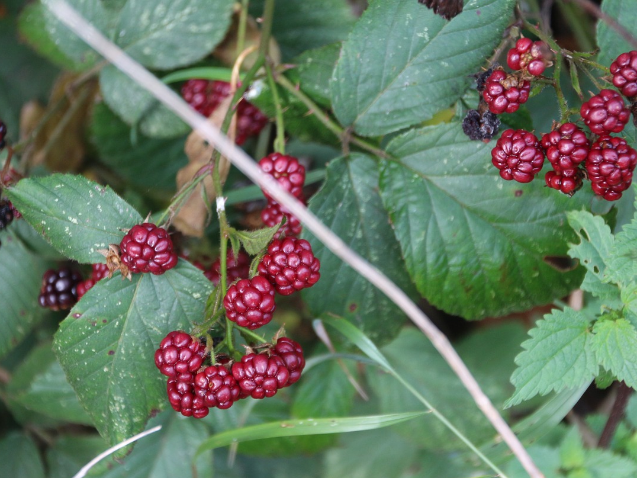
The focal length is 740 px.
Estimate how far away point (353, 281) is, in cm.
27.7
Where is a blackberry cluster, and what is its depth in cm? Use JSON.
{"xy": [565, 137], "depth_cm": 22.3}
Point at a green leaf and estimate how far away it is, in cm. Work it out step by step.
Location: (306, 428)
Endpoints: (199, 446), (424, 412)
Span in the image = √((424 - 199)² + (446 - 412)²) = 228 px
Actual span ≈ 7.9 cm
Distance = focal length · actual span / span in the image = 740 · 7.9 / 228 = 25.6 cm
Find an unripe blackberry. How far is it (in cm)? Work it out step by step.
Location: (611, 166)
Endpoints: (608, 199), (613, 137)
Span in the image = √((613 - 608)² + (199 - 137)²) = 62 px
Actual span ≈ 1.9 cm
Distance = focal length · actual span / span in the image = 740 · 1.9 / 62 = 22.7 cm
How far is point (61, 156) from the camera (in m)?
0.354
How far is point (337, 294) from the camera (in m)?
0.276
